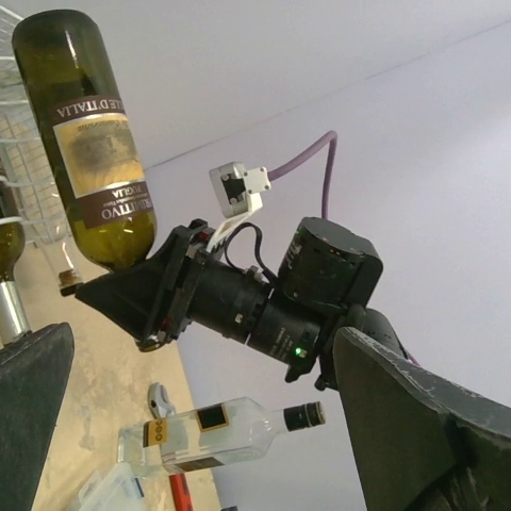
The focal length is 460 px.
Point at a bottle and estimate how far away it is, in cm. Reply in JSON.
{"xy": [58, 42], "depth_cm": 35.5}
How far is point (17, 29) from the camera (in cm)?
36.5
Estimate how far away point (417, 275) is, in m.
0.851
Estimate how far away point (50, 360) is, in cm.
12.7
